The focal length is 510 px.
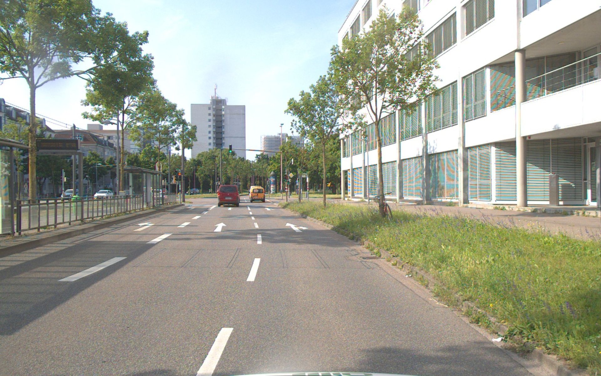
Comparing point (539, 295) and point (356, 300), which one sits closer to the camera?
point (539, 295)

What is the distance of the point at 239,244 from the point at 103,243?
3708mm

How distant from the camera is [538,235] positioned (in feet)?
33.6

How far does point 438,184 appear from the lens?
30684 mm

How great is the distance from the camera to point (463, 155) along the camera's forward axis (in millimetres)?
26489

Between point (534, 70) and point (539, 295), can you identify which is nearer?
point (539, 295)

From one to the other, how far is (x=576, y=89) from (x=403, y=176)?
19.7 meters

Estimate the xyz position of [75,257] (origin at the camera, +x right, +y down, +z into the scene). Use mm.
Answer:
(-5070, 1523, 11164)

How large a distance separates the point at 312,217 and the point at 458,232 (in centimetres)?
1496

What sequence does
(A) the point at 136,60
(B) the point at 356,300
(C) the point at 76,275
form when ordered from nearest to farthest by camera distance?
1. (B) the point at 356,300
2. (C) the point at 76,275
3. (A) the point at 136,60

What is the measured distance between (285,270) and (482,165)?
18.2m

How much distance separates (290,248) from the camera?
536 inches

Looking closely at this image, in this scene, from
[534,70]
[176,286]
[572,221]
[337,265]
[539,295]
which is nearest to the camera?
[539,295]

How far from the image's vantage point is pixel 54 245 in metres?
13.5

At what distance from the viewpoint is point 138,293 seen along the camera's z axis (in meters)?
7.46

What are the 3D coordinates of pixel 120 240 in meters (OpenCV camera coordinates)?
(-5.50, 1.56, 15.02)

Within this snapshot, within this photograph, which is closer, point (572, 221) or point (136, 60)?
point (572, 221)

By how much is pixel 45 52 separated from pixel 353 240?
37.2 ft

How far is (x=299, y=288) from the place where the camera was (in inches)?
313

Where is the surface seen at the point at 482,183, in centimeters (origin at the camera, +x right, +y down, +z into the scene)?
(877, -5, 2502)

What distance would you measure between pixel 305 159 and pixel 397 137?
34.1 ft

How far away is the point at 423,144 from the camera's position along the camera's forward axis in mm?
32123

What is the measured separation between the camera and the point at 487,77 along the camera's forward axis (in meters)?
24.0
